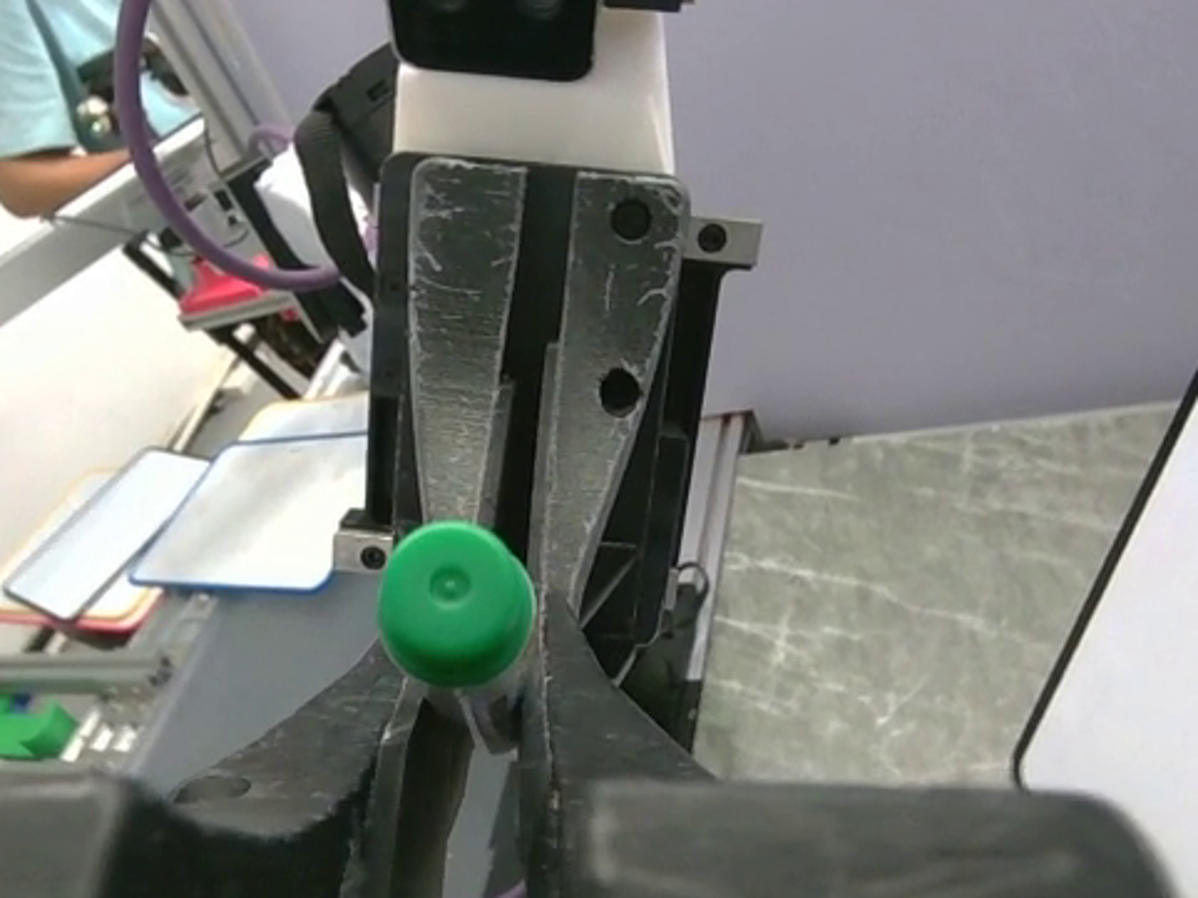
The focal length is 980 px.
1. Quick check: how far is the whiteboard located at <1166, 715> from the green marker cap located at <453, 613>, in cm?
48.6 centimeters
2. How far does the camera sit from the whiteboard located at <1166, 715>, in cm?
45.7 centimeters
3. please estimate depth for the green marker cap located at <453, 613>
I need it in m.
0.095 meters
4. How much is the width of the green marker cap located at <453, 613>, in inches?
0.6 inches
